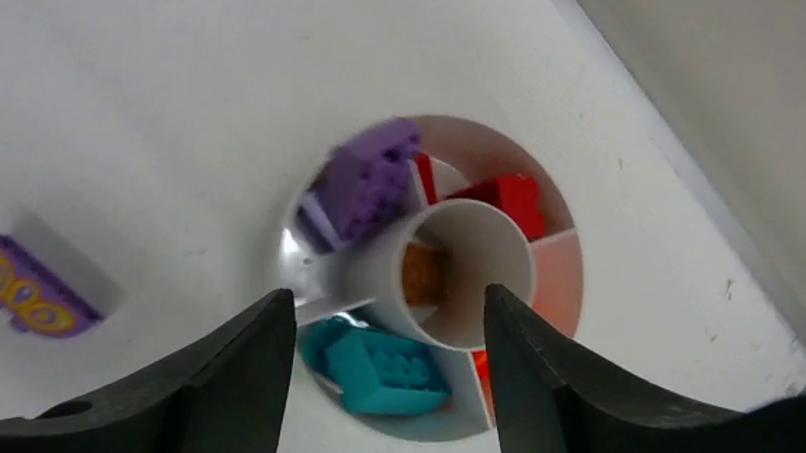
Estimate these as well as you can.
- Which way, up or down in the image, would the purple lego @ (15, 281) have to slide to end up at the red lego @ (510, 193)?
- Up.
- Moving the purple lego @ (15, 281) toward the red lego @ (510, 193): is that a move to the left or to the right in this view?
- Right.
